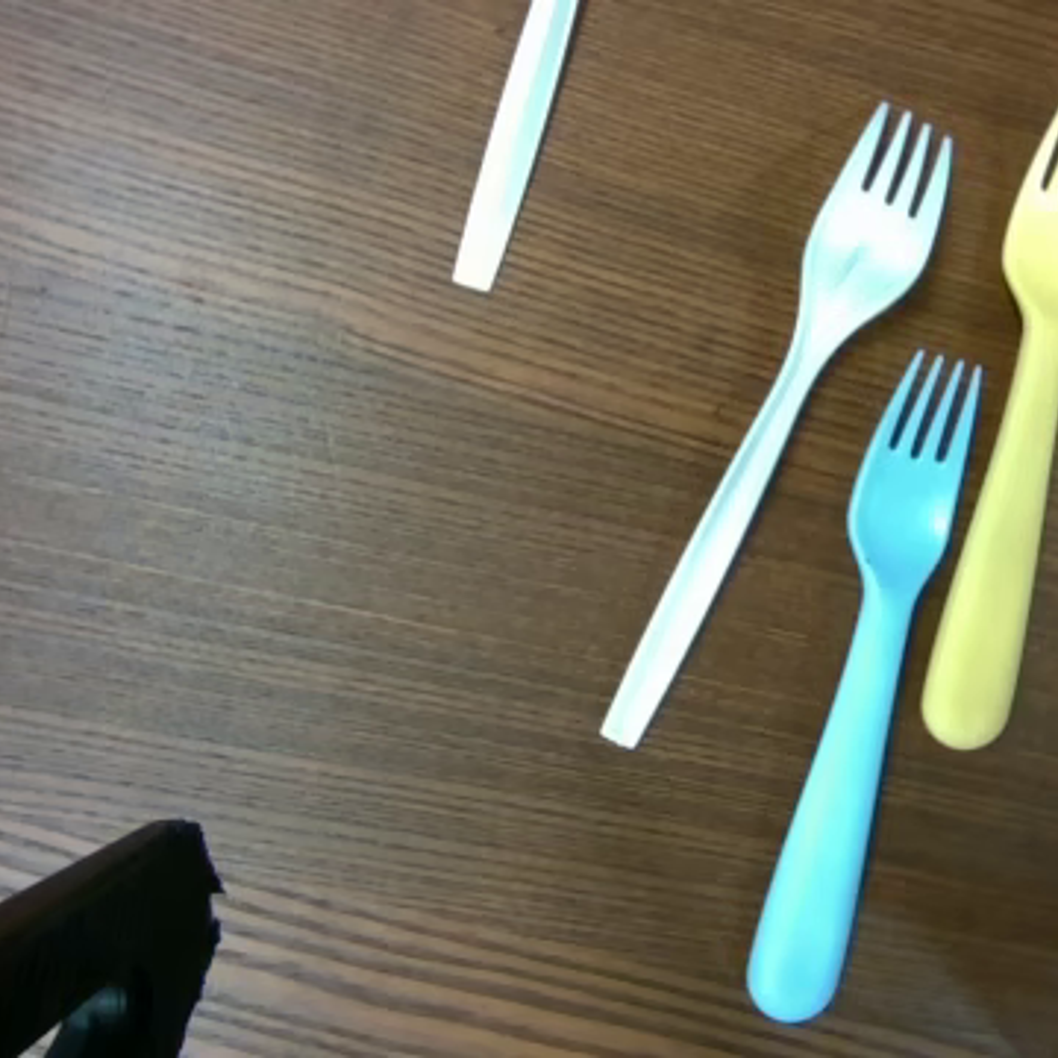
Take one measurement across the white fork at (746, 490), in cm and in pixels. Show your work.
True size ≈ 16.7 cm
Endpoints: (620, 744), (929, 126)
Size in the image = √((929 − 620)² + (744 − 126)²) = 691 px
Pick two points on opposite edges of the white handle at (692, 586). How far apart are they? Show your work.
True size ≈ 10.2 cm
Endpoints: (615, 742), (808, 355)
Size in the image = √((808 − 615)² + (742 − 355)²) = 432 px
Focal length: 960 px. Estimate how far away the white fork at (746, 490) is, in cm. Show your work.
Distance = focal length × true size ÷ size in the image = 960 × 16.7 ÷ 691 = 23.2 cm
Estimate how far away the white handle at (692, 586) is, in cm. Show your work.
Distance = focal length × true size ÷ size in the image = 960 × 10.2 ÷ 432 = 22.7 cm
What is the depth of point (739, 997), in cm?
22.6
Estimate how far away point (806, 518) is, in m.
0.23
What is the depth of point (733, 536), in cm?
22.6
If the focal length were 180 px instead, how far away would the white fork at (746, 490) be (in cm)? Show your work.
Distance = focal length × true size ÷ size in the image = 180 × 16.7 ÷ 691 = 4.4 cm
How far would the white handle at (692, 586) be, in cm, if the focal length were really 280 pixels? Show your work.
Distance = focal length × true size ÷ size in the image = 280 × 10.2 ÷ 432 = 6.6 cm
